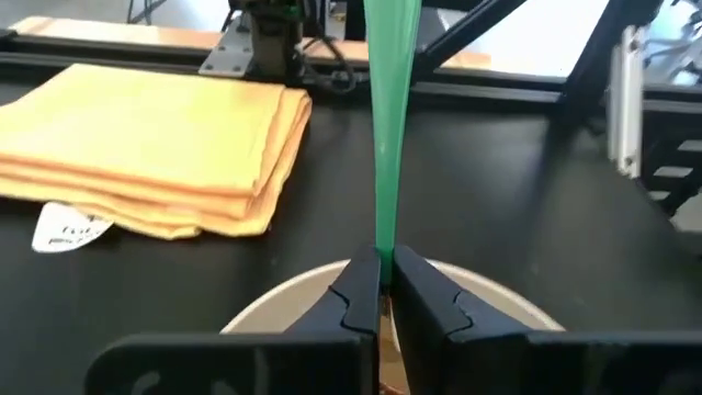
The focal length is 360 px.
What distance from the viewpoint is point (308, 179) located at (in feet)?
0.989

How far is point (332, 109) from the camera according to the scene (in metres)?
0.383

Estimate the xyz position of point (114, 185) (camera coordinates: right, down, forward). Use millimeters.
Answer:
(-170, -11, 250)

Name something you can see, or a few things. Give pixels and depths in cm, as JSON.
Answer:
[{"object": "spoon", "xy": [388, 121], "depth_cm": 9.3}, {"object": "folded yellow cloth napkin", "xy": [143, 143], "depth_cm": 27.9}]

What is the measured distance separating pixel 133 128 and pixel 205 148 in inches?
2.63

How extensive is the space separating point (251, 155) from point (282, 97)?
0.325 feet

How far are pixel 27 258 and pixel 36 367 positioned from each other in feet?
0.265

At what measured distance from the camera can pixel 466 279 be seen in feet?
0.536

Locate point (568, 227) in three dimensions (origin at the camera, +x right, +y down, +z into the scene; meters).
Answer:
(0.172, 0.021, 0.283)

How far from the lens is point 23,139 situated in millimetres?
261

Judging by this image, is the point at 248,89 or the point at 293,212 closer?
the point at 293,212

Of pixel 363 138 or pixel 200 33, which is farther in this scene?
pixel 200 33

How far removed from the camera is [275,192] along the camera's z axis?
27.4cm

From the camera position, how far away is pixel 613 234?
282mm

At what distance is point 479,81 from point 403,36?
1.257 feet

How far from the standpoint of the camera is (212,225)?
0.250m

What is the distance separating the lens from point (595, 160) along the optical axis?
352mm

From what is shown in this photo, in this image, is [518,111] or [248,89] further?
[518,111]
